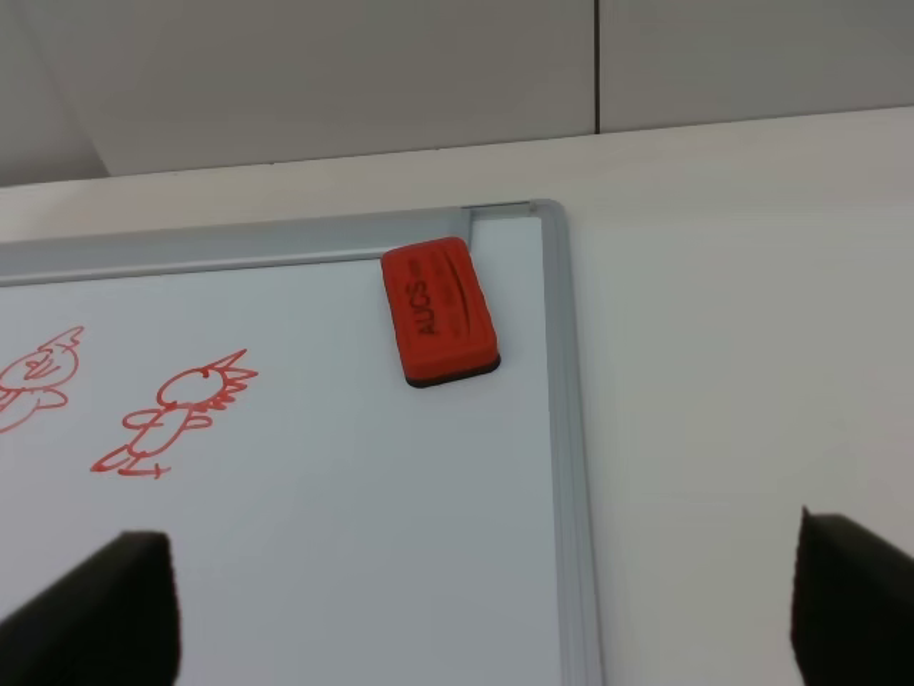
required jaw opening for the eraser located at column 440, row 310 ... 5.6 centimetres
measured depth of the eraser located at column 440, row 310 ... 51.8 centimetres
